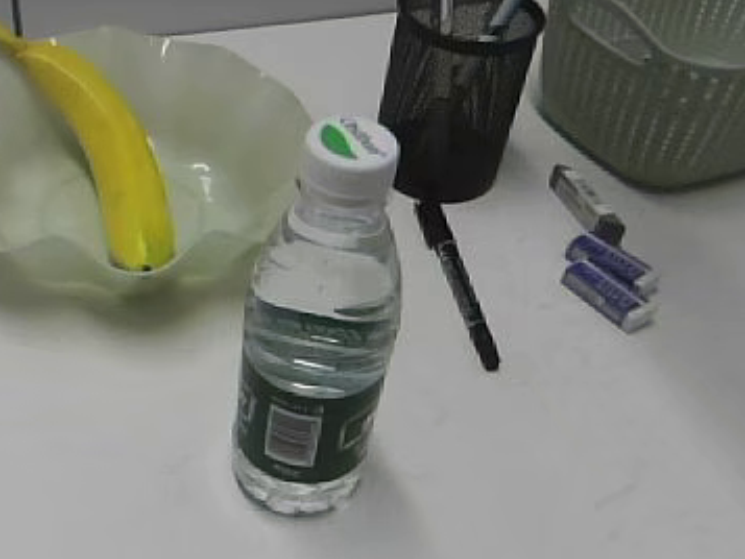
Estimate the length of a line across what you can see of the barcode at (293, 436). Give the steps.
Physical size ≈ 2.0 cm
Edges: (268, 430), (317, 443)
Size in the image = √((317 − 268)² + (443 − 430)²) = 51 px
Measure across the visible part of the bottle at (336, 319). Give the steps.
Physical size ≈ 5.6 cm
Edges: (249, 297), (395, 334)
Size in the image = √((395 − 249)² + (334 − 297)²) = 151 px
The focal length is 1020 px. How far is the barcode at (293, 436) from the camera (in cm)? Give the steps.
Distance = focal length × physical size ÷ size in the image = 1020 × 2.0 ÷ 51 = 40.0 cm
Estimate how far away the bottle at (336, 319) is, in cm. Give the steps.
Distance = focal length × physical size ÷ size in the image = 1020 × 5.6 ÷ 151 = 37.8 cm
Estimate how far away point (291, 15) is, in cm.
74.5
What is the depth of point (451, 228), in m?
0.591
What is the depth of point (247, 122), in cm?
58.9
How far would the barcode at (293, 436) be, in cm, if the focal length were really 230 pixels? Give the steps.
Distance = focal length × physical size ÷ size in the image = 230 × 2.0 ÷ 51 = 9.0 cm
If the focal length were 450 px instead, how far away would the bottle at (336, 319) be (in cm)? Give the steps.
Distance = focal length × physical size ÷ size in the image = 450 × 5.6 ÷ 151 = 16.7 cm
